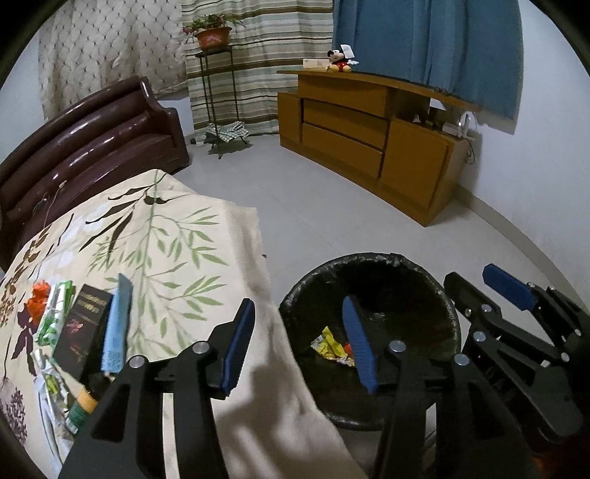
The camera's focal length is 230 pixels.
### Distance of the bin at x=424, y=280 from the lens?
The depth is 11.4 inches.

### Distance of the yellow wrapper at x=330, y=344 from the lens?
The depth is 12.4 inches.

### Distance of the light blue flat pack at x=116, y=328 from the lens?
The depth is 5.1 inches.

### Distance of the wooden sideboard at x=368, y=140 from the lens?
The depth is 42.8 inches.

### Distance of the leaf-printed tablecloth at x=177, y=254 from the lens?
The depth is 7.7 inches.

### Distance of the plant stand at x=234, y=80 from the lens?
The depth is 58.0 inches.

